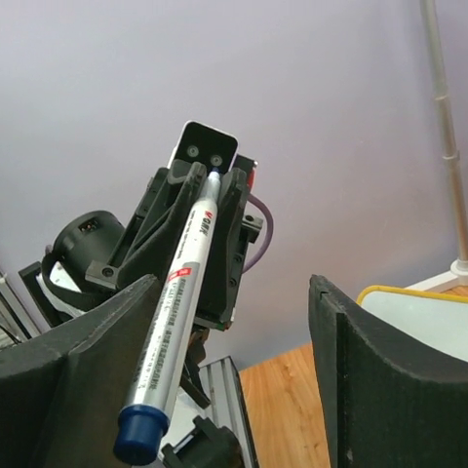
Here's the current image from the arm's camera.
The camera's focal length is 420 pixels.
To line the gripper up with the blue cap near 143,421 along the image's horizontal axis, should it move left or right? left
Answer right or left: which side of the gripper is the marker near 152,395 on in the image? left
